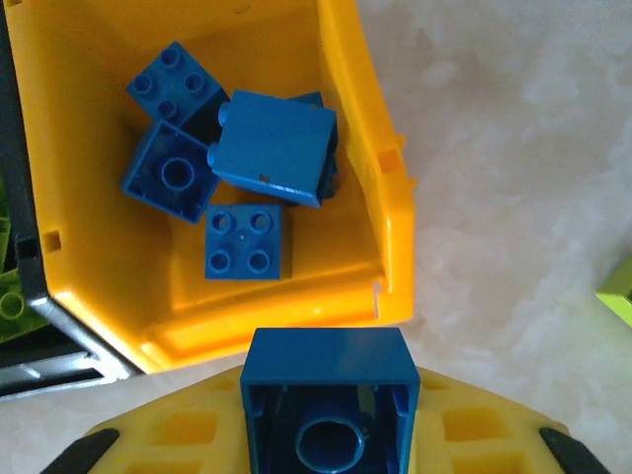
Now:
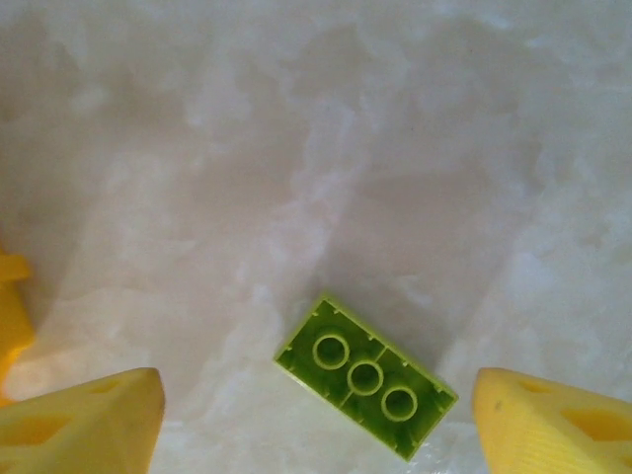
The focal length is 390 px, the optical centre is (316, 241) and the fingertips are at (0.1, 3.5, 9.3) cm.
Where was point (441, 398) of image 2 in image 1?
out of view
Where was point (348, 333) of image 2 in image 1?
out of view
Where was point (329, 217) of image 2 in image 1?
out of view
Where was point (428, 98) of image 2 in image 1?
out of view
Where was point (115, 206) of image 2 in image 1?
[452, 161]
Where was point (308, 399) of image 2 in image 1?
[611, 347]
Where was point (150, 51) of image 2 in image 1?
[495, 39]
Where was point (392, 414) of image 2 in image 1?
out of view
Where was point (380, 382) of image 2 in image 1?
out of view
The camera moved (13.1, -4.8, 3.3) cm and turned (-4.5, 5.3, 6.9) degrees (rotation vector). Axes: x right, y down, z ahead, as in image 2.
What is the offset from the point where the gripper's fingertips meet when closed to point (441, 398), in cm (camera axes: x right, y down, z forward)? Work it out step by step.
Match in image 1: out of view, so can't triangulate
Depth: about 14.7 cm
Right of the camera = (x - centre x) * depth / focal length = (441 - 316) * 14.7 / 390 = 4.7 cm
Down from the camera = (y - centre y) * depth / focal length = (398 - 241) * 14.7 / 390 = 5.9 cm
Offset = (right, down, depth) - fingertips = (4.7, 5.9, 14.7) - (0.1, 3.5, 9.3) = (4.6, 2.4, 5.4) cm
Would the fingertips close on that exact spot? no
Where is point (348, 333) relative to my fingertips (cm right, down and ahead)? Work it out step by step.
Match in image 1: out of view, so can't triangulate
Depth: about 15.3 cm
Right of the camera = (x - centre x) * depth / focal length = (348 - 316) * 15.3 / 390 = 1.3 cm
Down from the camera = (y - centre y) * depth / focal length = (333 - 241) * 15.3 / 390 = 3.6 cm
Offset = (right, down, depth) - fingertips = (1.3, 3.6, 15.3) - (0.1, 3.5, 9.3) = (1.2, 0.1, 6.0) cm
Would the fingertips close on that exact spot? no
